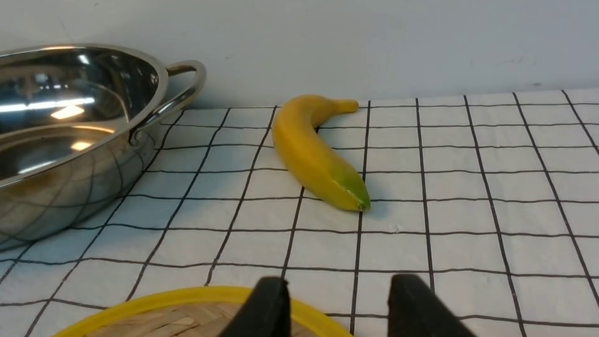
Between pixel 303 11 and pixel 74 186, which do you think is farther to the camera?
pixel 303 11

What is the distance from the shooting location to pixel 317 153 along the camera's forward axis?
445mm

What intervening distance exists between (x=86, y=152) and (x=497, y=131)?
0.344 meters

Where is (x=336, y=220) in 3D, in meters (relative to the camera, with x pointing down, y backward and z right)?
(0.038, -0.422, 0.028)

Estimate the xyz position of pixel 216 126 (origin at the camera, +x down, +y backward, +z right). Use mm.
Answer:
(-42, -567, -82)

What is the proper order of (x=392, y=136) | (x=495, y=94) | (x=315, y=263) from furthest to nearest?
(x=495, y=94) → (x=392, y=136) → (x=315, y=263)

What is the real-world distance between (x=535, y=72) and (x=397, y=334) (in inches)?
20.52

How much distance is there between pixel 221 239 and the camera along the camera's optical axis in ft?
1.364

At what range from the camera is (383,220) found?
416mm

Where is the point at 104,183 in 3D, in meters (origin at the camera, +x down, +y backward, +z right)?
(0.011, -0.433, -0.146)

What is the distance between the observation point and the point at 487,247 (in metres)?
0.381

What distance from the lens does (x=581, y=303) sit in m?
0.333

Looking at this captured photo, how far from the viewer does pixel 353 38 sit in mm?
555

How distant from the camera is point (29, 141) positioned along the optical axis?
22.14 inches

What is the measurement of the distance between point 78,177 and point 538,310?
31.3 centimetres

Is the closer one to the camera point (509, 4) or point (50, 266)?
point (50, 266)

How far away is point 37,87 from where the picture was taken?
0.575 meters

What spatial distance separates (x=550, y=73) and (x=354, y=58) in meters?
0.195

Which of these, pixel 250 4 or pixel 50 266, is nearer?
pixel 50 266

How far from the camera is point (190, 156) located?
52.0 centimetres

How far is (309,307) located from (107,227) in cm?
19.1

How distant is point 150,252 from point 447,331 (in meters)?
0.348

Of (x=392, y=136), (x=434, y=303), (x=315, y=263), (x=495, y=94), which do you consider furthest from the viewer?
(x=495, y=94)
